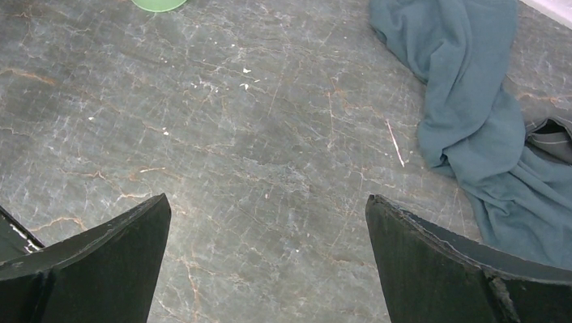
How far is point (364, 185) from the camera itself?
1.527 ft

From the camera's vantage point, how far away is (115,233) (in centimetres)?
9.6

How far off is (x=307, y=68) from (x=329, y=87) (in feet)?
0.141

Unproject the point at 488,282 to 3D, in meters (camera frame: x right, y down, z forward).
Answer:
(0.039, 0.023, 0.068)

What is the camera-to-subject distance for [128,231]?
0.103m

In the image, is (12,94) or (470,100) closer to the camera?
(470,100)

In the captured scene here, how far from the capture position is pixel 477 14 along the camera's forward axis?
48.6 cm

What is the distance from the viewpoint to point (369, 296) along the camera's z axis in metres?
0.430

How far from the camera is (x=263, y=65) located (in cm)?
50.5

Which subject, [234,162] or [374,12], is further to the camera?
[374,12]

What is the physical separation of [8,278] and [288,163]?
16.26 inches

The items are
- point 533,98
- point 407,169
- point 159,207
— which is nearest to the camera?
point 159,207

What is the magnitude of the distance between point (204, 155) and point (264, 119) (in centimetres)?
9.6

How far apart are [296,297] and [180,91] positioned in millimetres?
317

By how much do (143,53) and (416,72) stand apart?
391mm

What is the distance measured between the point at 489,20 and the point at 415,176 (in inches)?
9.37

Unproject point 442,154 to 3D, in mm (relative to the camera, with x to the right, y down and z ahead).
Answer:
(195, -9, 444)

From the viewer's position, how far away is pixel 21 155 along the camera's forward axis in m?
0.458

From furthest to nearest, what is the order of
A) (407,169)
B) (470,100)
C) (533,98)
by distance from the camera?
(533,98) > (407,169) > (470,100)

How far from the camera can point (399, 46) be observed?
1.620ft

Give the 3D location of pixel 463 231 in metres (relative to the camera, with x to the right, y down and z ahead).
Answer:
(0.225, 0.090, 0.455)

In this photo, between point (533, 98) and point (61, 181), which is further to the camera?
point (533, 98)

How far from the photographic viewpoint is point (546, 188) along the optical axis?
42.5 cm
